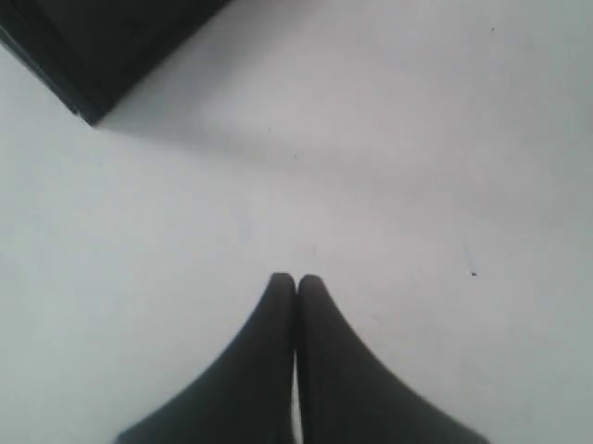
farther from camera: pixel 485,67 than pixel 99,305? Answer in JSON.
=> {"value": true}
depth check: pixel 318,118 vs pixel 404,339, which is farther
Answer in JSON.
=> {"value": "pixel 318,118"}
Compute the depth of pixel 432,186 in camera coordinates. Report lengths in m. Answer in JSON.
=> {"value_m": 0.338}
How far is pixel 24,172 from me, looking through this camera (m)? Answer in JSON.
=> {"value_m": 0.358}
